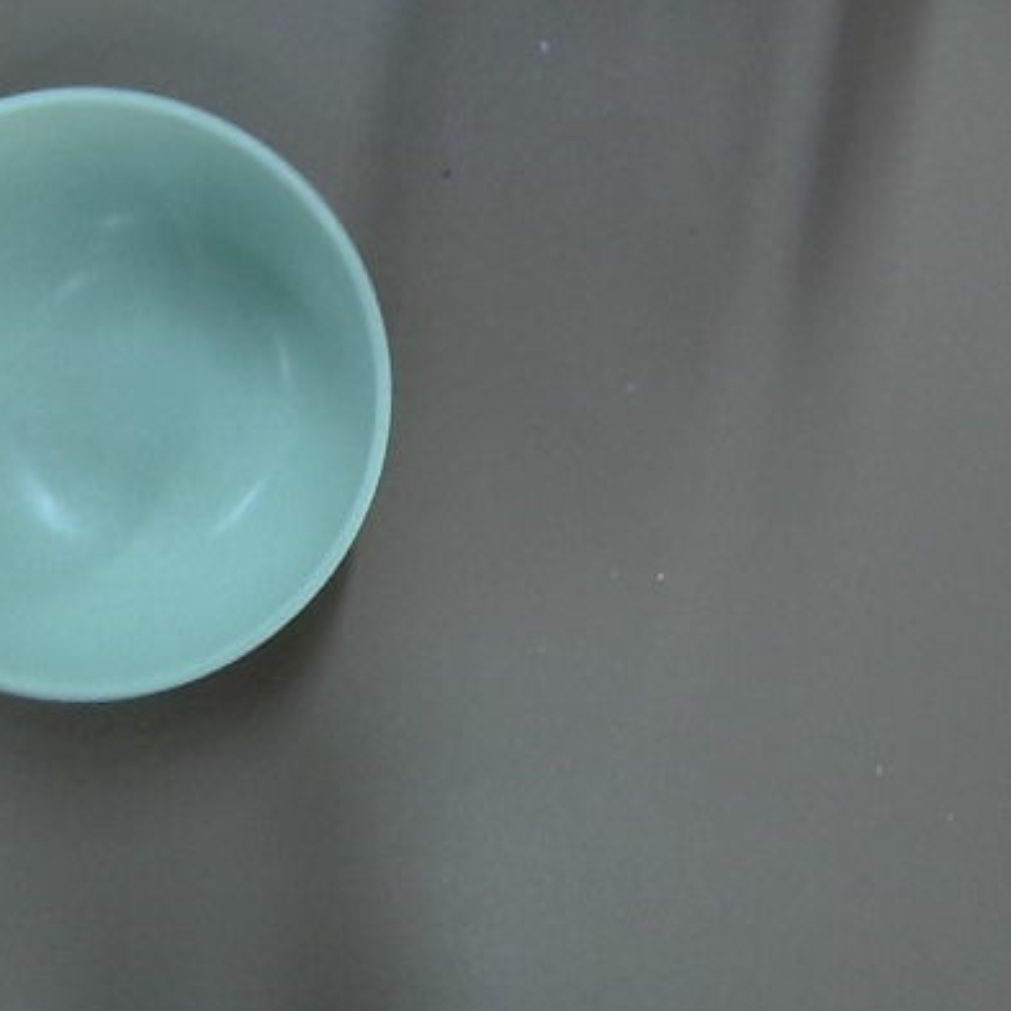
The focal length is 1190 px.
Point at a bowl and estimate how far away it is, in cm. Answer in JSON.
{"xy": [83, 376], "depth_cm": 31.5}
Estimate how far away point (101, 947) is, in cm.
32.0
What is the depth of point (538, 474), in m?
0.33
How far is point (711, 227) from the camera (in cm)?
33.1
